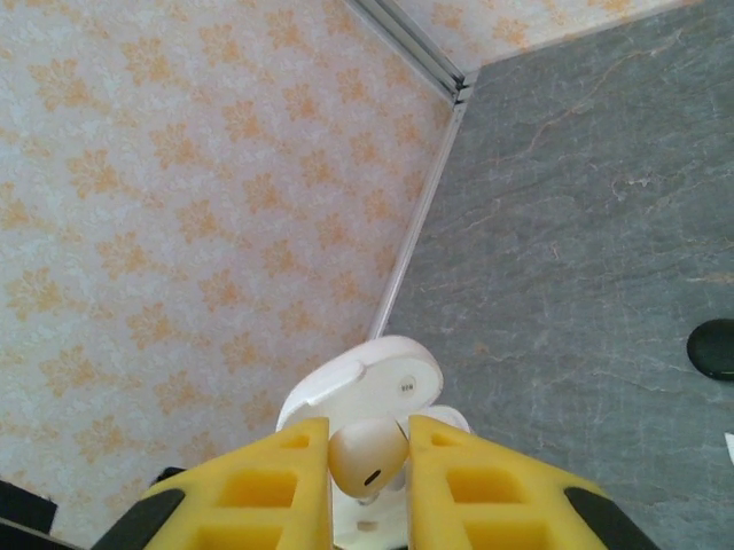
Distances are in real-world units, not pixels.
* **measured distance the spot at (294, 85) to the spot at (430, 91):** 10.5 inches
* **distance from camera to the spot at (272, 32):** 23.4 inches
* **the white earbud seen at (367, 455) z-depth:** 3.4 inches
* **farther from camera (the spot at (294, 85) vs the spot at (430, 91)):** the spot at (430, 91)
* **the spot at (420, 94) z-depth:** 30.0 inches
* **the spot at (30, 166) camera depth:** 18.1 inches
* **3D distance between the white earbud seen at (367, 455) and the spot at (384, 22):** 28.3 inches
* **the spot at (366, 262) ↔ the spot at (420, 94) distance:** 11.9 inches
